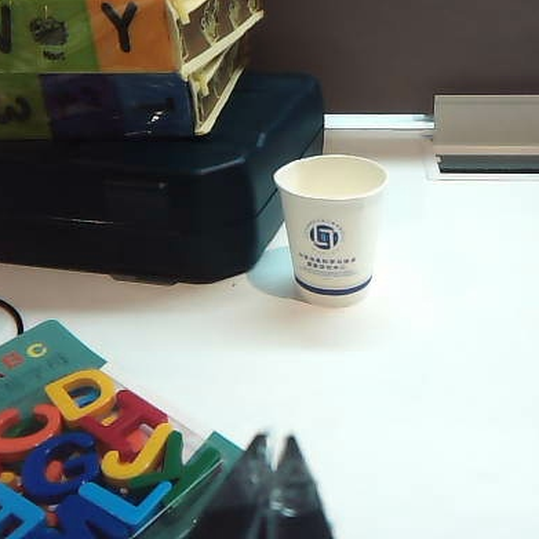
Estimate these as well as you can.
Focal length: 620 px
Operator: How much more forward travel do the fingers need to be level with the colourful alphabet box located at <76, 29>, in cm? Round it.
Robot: 35 cm.
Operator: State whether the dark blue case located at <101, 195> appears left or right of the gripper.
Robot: Left.
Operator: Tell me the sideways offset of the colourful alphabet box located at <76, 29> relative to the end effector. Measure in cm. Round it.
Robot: Left 16 cm.
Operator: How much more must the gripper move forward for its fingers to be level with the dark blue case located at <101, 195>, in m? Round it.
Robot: 0.32 m.
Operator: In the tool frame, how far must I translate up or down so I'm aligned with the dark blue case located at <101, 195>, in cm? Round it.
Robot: Down 12 cm.
